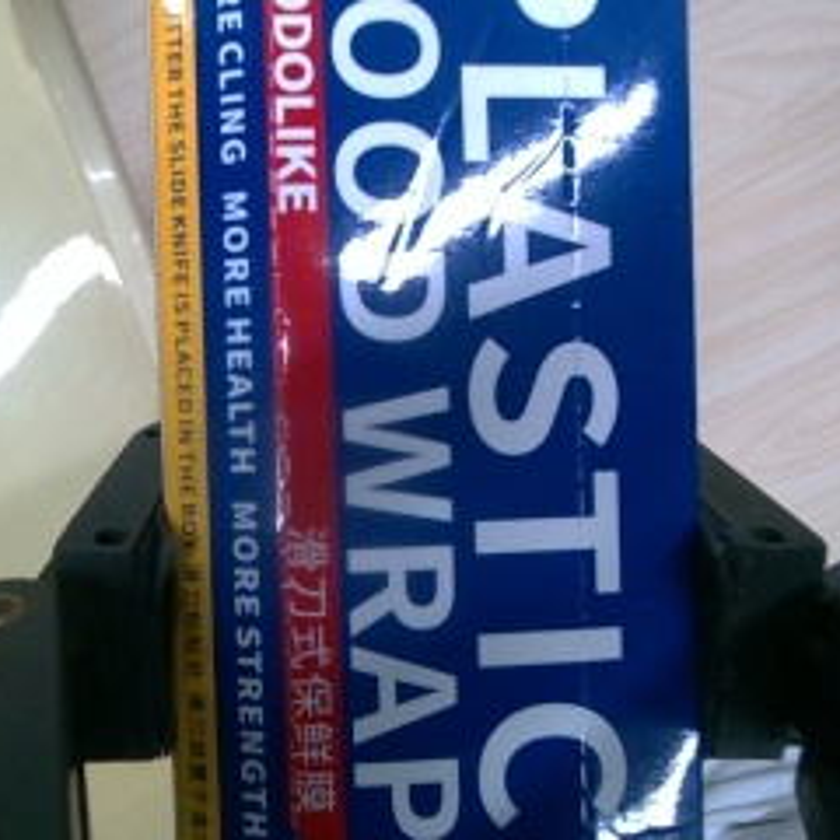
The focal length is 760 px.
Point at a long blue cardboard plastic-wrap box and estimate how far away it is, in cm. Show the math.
Location: (428, 229)
Endpoints: (166, 423), (694, 413)
Size in the image = √((694 - 166)² + (423 - 413)²) = 528 px
Real size ≈ 5.6 cm
Depth = focal length · real size / size in the image = 760 · 5.6 / 528 = 8.1 cm
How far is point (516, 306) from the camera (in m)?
0.079
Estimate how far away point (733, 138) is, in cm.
36.4
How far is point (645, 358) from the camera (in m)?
0.080
